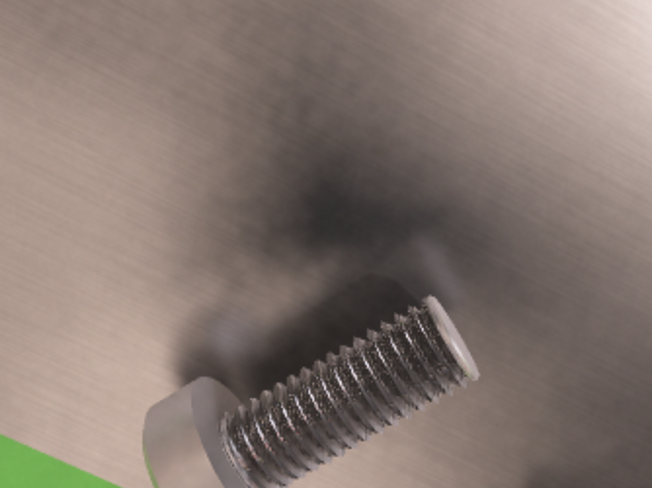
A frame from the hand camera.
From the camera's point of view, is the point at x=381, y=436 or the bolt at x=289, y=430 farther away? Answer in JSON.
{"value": "point at x=381, y=436"}
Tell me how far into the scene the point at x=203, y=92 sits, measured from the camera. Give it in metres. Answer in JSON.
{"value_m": 0.197}
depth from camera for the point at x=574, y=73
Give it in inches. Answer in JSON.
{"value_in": 7.7}
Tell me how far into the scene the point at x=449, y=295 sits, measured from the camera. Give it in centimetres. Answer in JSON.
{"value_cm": 20.8}
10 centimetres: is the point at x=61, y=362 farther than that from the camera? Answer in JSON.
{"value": true}
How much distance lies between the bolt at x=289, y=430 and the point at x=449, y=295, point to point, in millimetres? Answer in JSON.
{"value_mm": 47}
